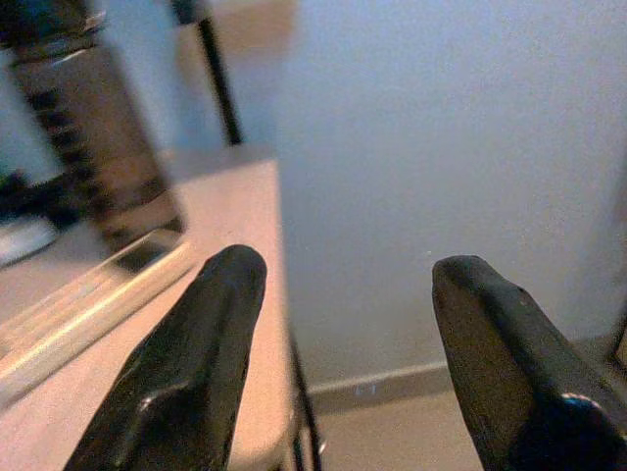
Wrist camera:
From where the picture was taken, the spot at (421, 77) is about 587 mm away.
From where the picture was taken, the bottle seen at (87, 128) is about 265 mm away.
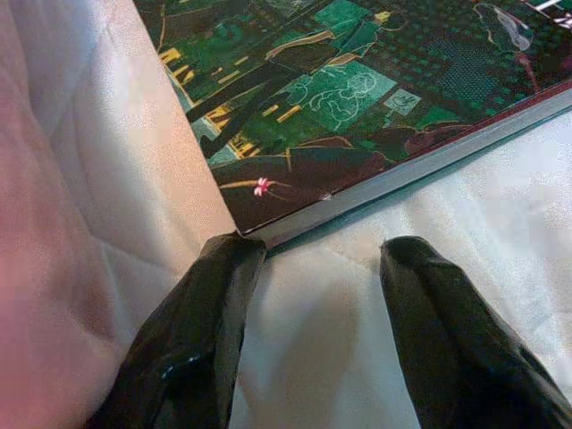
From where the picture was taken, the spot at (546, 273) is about 109 mm away.
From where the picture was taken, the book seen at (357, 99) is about 113 mm away.
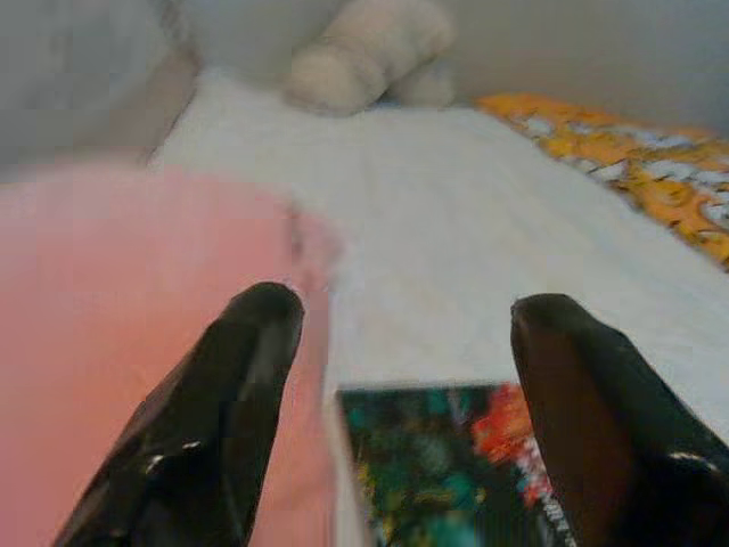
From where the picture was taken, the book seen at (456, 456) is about 303 mm away.
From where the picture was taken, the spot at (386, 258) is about 515 mm away.
